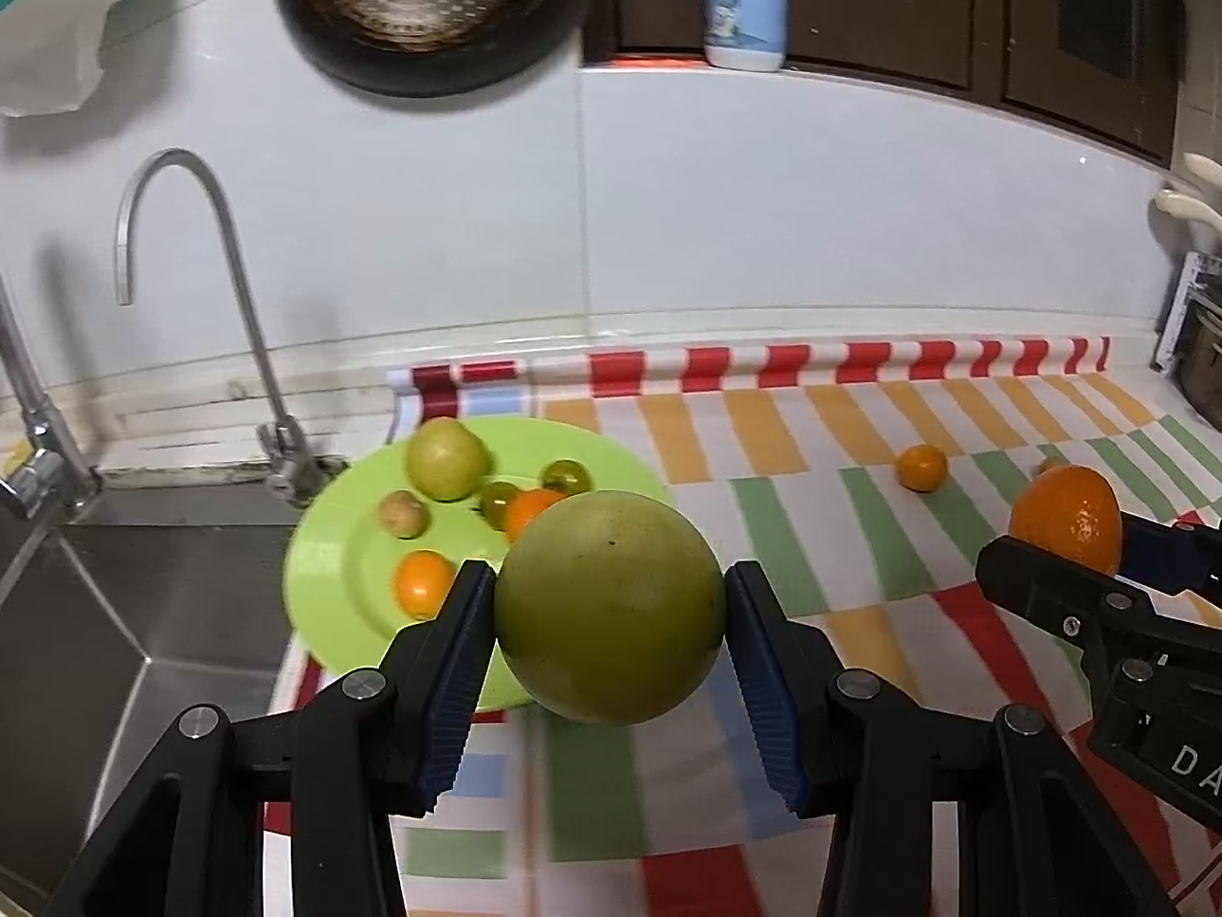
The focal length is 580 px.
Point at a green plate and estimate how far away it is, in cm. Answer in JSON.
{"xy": [339, 561], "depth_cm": 29.5}
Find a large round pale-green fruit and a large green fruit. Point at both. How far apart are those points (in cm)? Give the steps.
Large round pale-green fruit: pixel (608, 592), depth ≈ 9.9 cm
Large green fruit: pixel (445, 454), depth ≈ 32.9 cm
Difference in the image plane ≈ 9.6 cm
Depth difference = 32.9 − 9.9 = 23.0 cm
Straight-line distance = √(difference in the image plane² + depth difference²) = √(9.6² + 23.0²) = 24.9 cm
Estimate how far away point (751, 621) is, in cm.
9.6
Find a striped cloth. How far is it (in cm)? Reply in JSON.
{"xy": [592, 870], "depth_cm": 17.4}
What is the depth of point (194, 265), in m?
0.373
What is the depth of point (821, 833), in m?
0.179
